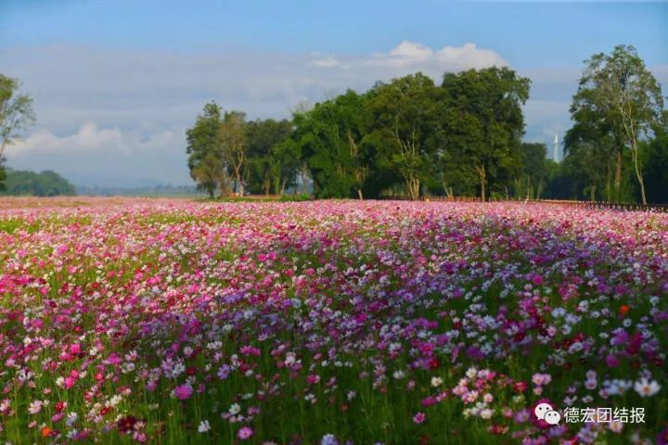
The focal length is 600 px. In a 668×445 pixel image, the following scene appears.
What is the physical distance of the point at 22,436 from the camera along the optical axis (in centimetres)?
622

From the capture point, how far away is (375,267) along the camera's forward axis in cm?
967

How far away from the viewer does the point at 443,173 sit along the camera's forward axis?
240ft

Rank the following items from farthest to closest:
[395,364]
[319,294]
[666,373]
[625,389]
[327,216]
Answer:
1. [327,216]
2. [319,294]
3. [395,364]
4. [666,373]
5. [625,389]

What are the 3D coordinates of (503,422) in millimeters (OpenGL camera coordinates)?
(1277, -1508, -4551)

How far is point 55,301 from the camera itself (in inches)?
396

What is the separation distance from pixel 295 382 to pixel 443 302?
2.05 meters

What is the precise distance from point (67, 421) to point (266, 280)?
444 cm

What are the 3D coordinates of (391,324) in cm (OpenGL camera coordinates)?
(65, -113, -673)

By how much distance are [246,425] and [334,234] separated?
29.7 feet

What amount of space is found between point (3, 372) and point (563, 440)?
23.0 ft

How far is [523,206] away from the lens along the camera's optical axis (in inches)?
1092

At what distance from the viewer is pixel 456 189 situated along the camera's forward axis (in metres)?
73.6

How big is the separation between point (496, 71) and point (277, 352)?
6854cm

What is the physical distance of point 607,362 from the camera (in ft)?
14.4

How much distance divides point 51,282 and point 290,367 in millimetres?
8758

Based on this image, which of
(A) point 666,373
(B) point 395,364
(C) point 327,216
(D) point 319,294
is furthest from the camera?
(C) point 327,216

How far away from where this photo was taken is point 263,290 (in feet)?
31.1

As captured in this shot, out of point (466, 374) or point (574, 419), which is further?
point (466, 374)

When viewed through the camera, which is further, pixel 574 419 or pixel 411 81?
pixel 411 81

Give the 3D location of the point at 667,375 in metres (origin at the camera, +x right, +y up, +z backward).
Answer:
(2.52, -1.16, -4.56)

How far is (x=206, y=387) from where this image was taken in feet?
21.4

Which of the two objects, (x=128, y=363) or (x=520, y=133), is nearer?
(x=128, y=363)
